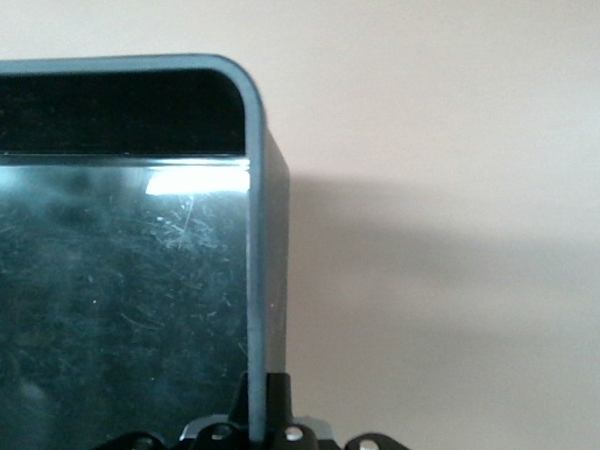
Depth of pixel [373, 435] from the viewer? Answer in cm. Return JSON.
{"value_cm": 11.3}
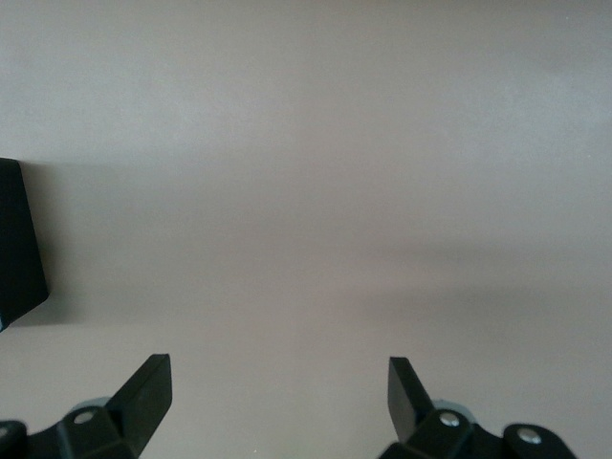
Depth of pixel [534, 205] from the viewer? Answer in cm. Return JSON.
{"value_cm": 54.6}
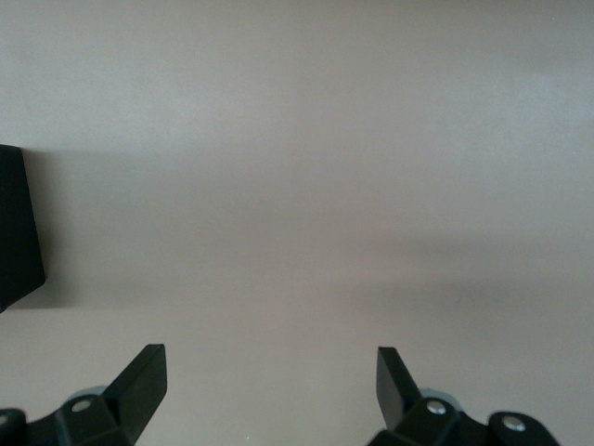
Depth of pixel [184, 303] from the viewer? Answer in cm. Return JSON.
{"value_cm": 58.1}
